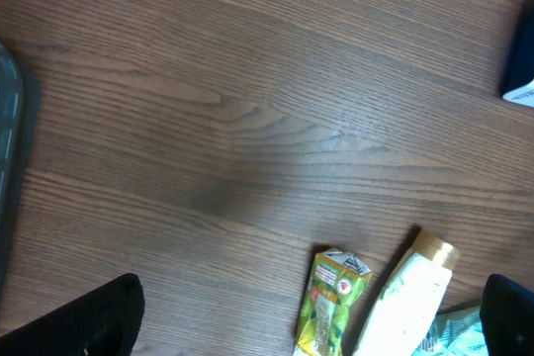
* **forward gap from the jaw tips along the tool axis to the green packet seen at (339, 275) (millimetres):** 171
* **the green packet sideways distance from gripper (millimetres; use signs: + is right):** 32
